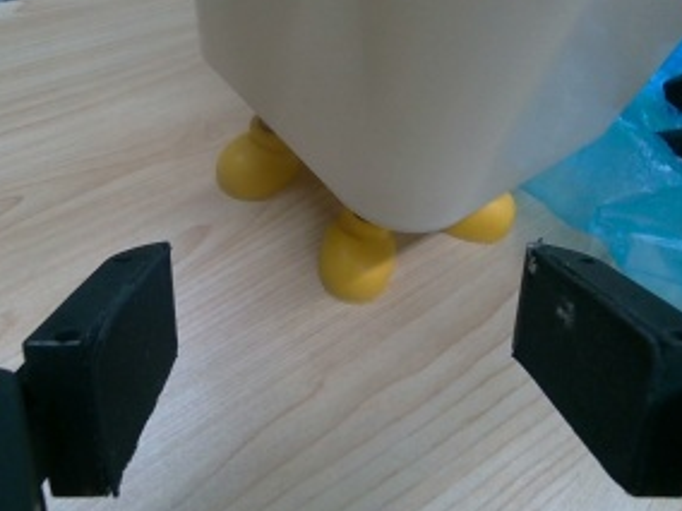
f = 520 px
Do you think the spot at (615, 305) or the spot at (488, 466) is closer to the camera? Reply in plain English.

Going with the spot at (615, 305).

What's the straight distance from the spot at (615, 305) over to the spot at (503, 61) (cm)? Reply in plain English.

About 6.8 centimeters apart.

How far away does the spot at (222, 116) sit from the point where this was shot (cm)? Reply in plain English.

Somewhere near 29.4 centimeters.

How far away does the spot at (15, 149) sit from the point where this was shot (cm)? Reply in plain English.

Maybe 25.4 centimeters.

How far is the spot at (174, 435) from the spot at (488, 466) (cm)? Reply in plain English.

It comes to 12.0 centimeters.

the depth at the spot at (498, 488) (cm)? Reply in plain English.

20.0 centimeters or so.

